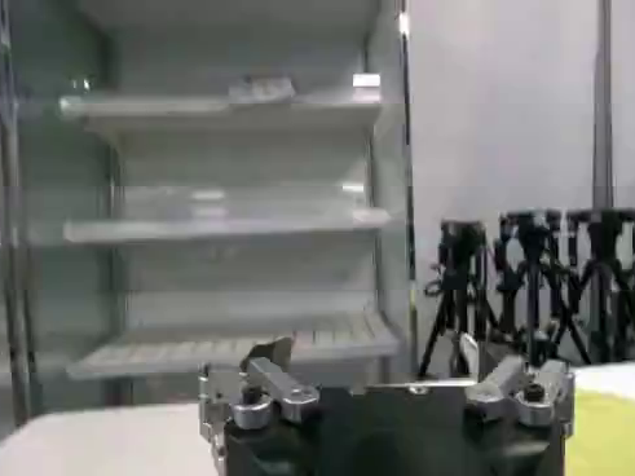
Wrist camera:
i need the depth for the spot at pixel column 45, row 313
1) 1.65 metres
2) 1.14 metres
2

What's the camera depth reading for the spot at pixel column 289, row 175?
1) 1.01 metres
2) 1.59 metres
2

the camera and the spot at pixel column 247, row 180 more than 2 metres apart?
1) Yes
2) No
2

